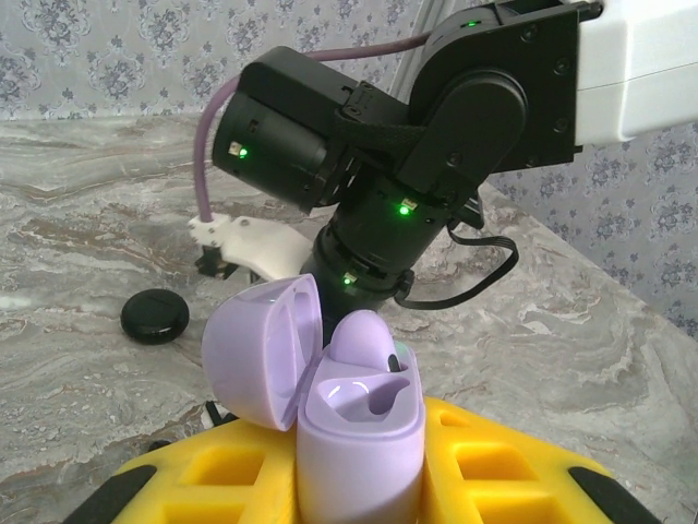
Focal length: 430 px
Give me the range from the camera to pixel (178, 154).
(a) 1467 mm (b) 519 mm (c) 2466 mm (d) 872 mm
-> b
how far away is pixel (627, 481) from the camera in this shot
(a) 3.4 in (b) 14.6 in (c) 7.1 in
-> b
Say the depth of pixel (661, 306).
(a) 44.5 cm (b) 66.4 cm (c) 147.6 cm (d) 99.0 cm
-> b
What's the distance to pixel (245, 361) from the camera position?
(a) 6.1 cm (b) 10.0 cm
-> a
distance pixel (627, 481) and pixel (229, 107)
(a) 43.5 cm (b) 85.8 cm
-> a
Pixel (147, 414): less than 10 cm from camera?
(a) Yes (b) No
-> b
